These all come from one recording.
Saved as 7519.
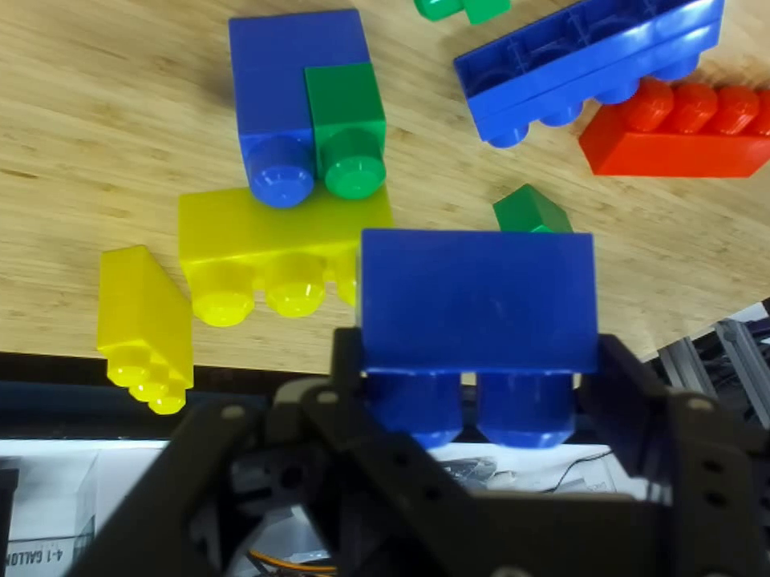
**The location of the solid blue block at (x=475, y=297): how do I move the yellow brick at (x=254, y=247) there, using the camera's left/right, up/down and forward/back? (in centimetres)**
right by 7.8, then down by 2.1, then back by 10.1

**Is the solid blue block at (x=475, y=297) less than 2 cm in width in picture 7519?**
No

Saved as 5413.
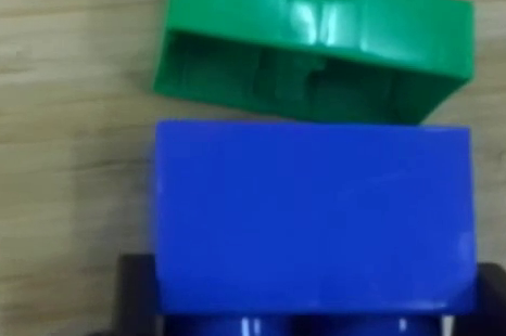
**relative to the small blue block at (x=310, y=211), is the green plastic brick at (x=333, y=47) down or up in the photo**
up

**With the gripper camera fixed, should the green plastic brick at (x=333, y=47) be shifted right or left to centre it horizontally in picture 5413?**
left

